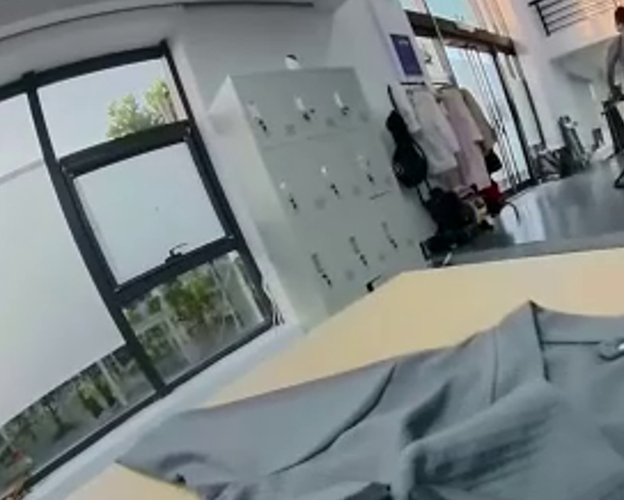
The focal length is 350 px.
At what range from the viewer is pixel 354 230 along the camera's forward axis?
211.6cm

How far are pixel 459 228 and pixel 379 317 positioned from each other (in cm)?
266.9

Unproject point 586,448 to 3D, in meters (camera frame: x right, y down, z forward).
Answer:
(0.131, 0.095, 0.116)

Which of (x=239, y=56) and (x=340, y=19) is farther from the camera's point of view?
(x=340, y=19)

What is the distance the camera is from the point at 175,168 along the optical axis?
7.901ft

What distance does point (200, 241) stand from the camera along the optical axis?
242.2 centimetres

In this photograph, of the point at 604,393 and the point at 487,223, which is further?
the point at 487,223

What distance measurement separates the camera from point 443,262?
266.6 centimetres

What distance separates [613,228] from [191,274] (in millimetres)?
2882

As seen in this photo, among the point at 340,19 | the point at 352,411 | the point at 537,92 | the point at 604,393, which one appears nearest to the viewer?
the point at 604,393

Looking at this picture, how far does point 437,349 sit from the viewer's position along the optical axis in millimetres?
301

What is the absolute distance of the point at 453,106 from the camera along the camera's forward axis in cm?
290.9

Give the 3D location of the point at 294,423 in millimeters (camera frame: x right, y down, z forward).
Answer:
(-21, 156, 294)

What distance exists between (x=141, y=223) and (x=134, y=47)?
126.4 centimetres

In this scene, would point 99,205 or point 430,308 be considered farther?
point 99,205

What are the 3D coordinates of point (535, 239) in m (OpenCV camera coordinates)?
(1.649, -0.133, 2.254)

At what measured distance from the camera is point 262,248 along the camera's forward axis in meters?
2.320

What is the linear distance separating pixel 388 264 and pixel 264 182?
2.995 feet

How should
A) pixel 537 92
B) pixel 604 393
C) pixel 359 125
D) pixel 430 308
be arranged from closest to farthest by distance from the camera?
pixel 604 393 < pixel 430 308 < pixel 359 125 < pixel 537 92

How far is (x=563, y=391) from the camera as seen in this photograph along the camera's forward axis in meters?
0.169

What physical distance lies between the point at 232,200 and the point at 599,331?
2395 millimetres

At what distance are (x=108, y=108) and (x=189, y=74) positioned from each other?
0.566m

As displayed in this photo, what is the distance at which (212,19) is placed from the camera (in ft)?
7.750
